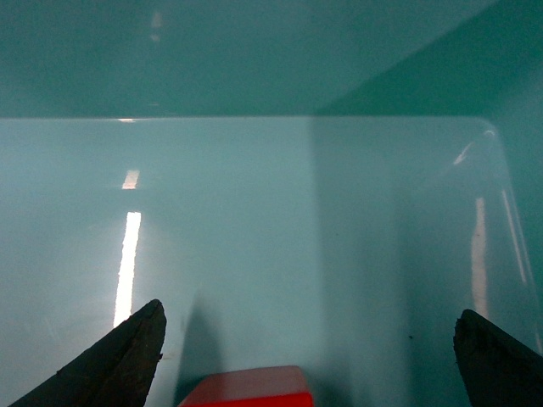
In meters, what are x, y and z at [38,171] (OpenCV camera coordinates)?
(-0.090, -0.016, 0.128)

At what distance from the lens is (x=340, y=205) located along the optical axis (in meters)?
0.126

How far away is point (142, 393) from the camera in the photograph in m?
0.083

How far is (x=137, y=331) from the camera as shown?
0.081 m

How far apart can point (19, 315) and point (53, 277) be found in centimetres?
1.5

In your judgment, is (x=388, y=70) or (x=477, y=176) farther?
(x=477, y=176)

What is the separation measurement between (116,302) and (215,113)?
77 mm

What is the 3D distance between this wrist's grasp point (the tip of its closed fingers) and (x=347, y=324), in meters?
0.026

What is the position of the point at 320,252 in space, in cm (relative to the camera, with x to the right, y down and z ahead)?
(1.6, 1.4, 12.1)

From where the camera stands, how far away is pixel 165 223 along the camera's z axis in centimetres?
12.3

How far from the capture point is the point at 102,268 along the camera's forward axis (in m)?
0.119

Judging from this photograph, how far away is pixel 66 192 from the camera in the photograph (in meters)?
0.126

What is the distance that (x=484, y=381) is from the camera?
84 mm

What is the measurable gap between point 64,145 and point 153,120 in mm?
35

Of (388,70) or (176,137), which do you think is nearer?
(388,70)

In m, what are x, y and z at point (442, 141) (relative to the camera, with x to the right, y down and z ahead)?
(0.065, -0.028, 0.132)

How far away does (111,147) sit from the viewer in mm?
130

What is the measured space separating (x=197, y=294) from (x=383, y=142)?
0.090m

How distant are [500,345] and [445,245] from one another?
50 millimetres

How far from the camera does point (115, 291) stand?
0.384 feet

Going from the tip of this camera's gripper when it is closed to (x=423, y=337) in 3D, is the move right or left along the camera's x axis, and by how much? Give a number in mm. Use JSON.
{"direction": "right", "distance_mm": 41}

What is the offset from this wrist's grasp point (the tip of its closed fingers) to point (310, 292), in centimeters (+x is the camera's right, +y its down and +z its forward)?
(0.3, 0.5, 1.7)

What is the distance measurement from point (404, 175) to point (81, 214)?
0.121m

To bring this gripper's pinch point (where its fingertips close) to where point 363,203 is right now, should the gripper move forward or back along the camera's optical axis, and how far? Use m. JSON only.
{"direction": "forward", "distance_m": 0.025}
